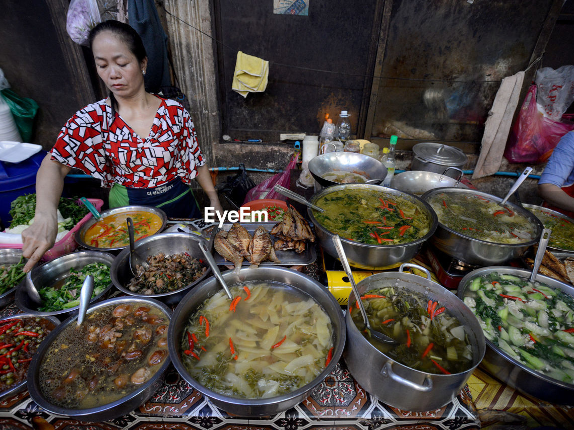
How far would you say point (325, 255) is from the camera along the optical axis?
89.9 inches

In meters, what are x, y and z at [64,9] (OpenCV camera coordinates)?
(-3.68, -3.40, 4.52)

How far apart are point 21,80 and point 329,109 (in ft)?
19.2

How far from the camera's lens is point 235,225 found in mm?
2281

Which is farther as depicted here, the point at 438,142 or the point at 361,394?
the point at 438,142

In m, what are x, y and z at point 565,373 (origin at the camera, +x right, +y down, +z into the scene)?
(1.51, 0.86, 1.50)

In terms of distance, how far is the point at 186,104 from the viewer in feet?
17.6

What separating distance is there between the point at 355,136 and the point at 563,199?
3609mm

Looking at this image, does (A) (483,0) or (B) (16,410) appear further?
(A) (483,0)

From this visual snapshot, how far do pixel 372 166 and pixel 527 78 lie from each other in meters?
4.31

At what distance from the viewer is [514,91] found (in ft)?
16.7

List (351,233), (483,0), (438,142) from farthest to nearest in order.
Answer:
(438,142), (483,0), (351,233)

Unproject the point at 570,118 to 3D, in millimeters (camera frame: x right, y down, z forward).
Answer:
(5440, -1865, 5312)

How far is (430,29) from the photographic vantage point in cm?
495

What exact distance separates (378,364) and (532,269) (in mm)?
1538

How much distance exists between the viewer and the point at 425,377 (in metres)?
1.19

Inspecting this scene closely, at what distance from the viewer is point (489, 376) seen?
64.6 inches

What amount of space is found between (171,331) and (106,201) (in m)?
6.04

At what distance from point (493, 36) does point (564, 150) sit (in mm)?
2829

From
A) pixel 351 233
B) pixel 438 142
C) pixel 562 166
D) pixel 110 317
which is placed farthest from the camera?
pixel 438 142

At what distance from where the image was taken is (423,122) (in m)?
5.76

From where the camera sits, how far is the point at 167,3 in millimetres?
4587
